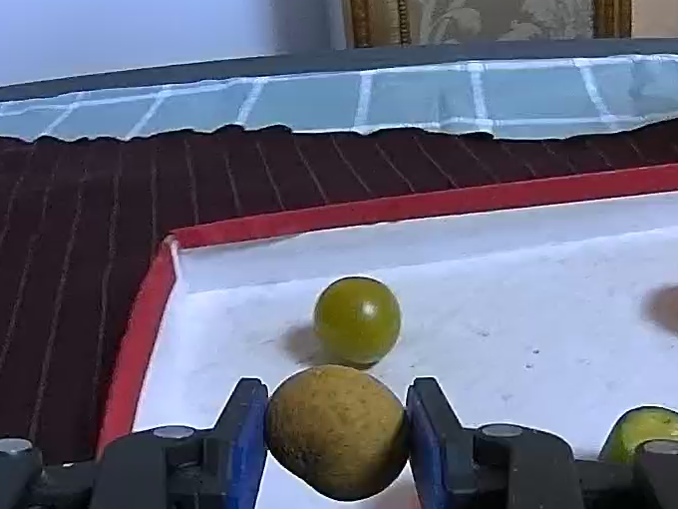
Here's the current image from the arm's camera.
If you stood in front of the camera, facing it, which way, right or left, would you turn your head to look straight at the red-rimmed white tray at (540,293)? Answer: Left.
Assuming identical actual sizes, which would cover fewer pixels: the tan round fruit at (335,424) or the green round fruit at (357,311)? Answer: The green round fruit.
